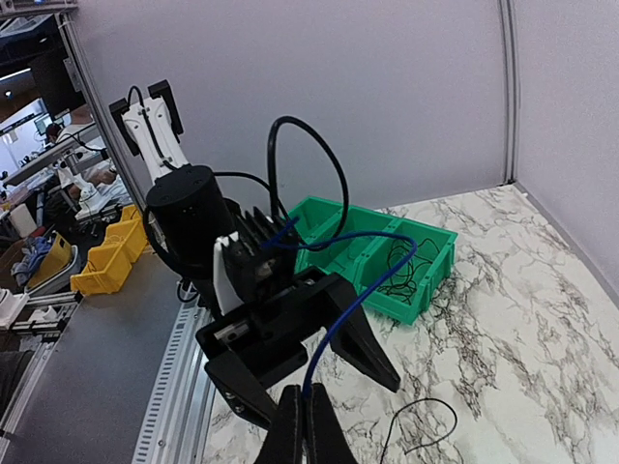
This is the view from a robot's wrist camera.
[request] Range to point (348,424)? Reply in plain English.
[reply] Somewhere near 0.396 m.
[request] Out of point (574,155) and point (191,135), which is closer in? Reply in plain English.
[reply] Looks like point (574,155).
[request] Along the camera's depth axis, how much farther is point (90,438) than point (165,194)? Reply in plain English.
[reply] Around 0.194 m deeper.
